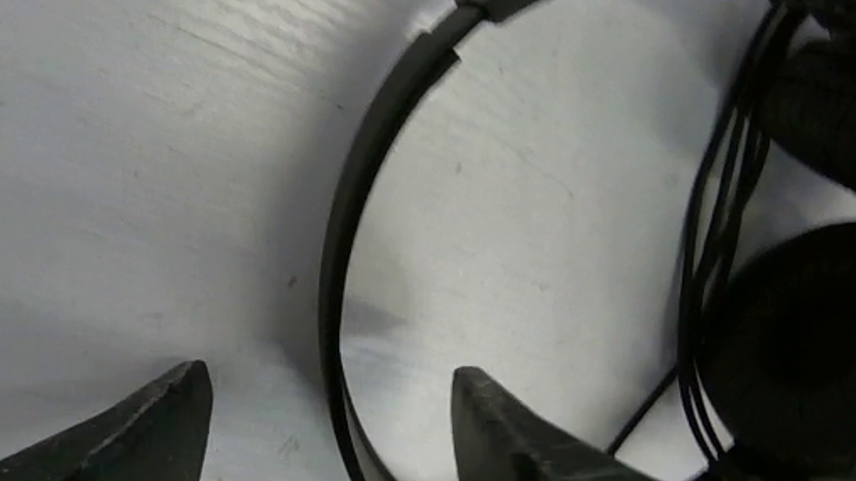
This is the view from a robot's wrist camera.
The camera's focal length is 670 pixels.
fingertips to the headband at pixel (348, 232) under 2 inches? yes
